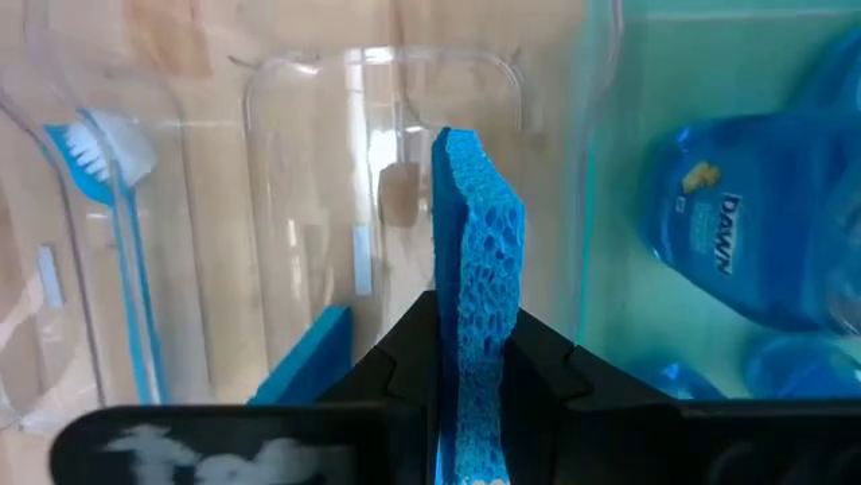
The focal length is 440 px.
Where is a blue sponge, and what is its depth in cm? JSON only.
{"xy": [479, 214], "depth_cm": 7.4}
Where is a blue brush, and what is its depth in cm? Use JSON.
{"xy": [73, 136], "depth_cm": 20.6}
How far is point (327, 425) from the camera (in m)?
0.035
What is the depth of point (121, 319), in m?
0.265
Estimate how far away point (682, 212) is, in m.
0.181
